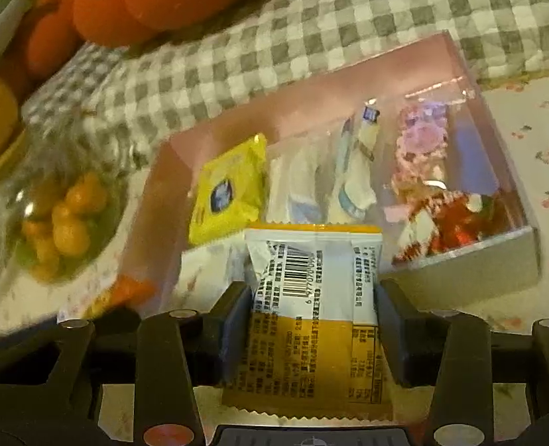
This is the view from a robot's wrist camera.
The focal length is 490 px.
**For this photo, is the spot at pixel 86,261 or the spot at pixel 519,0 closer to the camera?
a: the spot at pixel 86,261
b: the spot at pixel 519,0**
b

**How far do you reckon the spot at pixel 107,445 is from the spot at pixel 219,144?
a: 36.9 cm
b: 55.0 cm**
a

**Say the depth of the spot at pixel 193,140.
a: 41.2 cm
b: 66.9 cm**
a

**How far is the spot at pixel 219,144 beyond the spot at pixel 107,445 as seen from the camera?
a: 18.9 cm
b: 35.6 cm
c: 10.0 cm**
b

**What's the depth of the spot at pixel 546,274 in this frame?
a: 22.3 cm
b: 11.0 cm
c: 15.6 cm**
a

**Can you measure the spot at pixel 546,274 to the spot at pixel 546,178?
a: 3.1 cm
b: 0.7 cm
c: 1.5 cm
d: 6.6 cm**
d

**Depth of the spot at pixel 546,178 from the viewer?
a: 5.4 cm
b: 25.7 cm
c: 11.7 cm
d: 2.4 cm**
b

